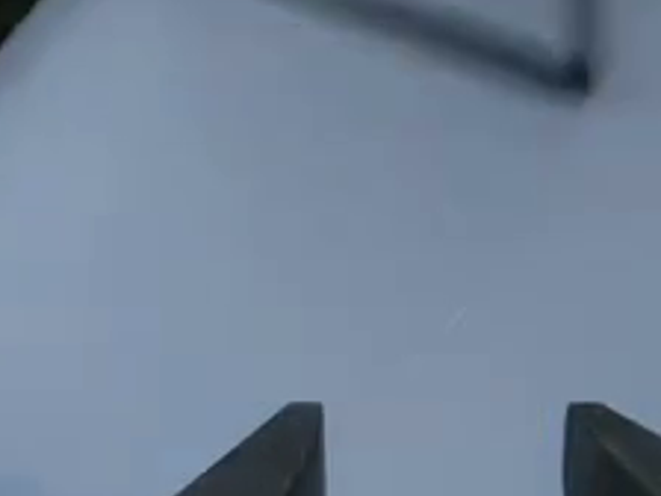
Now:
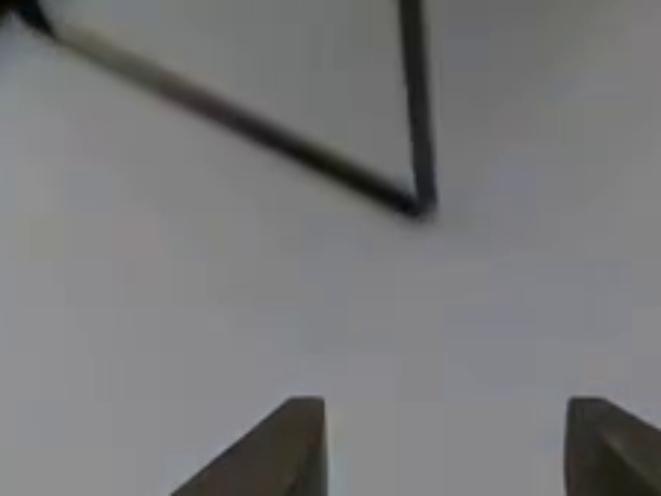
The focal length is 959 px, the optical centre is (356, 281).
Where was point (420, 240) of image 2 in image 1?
[589, 116]
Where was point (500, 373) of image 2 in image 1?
out of view
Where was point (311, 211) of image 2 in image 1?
[461, 96]
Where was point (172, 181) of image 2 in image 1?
[305, 80]
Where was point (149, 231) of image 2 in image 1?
[287, 139]
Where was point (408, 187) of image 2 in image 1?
[561, 61]
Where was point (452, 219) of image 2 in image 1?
[617, 90]
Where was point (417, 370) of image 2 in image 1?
[603, 264]
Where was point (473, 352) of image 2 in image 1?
out of view
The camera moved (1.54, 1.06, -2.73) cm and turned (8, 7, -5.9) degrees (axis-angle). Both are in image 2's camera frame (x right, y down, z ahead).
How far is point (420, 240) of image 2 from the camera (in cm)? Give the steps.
Match in image 1: (589, 116)
Lens distortion: small
Corrected for the turn = (589, 116) rotated by (-8, -7, 5.9) degrees = (474, 271)
Shift in x = 474 - 420 = 54 px
Pixels from centre = 474 - 356 = 118 px
Depth = (focal length · move right - pixels from centre · move ahead) / shift = (959 · 1.54 - 118 · (-2.73)) / 54 = (1476.86 - (-322.14)) / 54 = 1799 / 54 = 33.3 cm
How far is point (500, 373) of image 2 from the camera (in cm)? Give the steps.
Match in image 1: out of view, so can't triangulate
Estimated depth ≈ 30.0 cm
